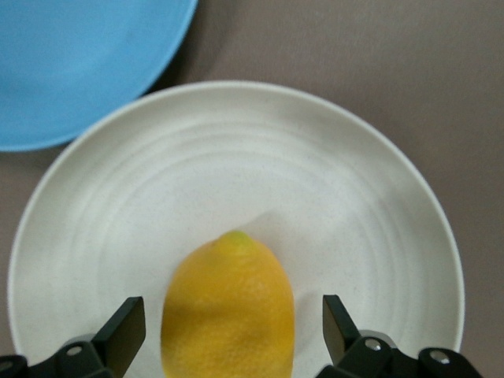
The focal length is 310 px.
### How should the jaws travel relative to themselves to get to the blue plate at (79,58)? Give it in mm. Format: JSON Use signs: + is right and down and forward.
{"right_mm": -80, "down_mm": -128, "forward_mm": 9}

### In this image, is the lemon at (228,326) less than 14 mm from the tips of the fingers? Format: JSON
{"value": false}

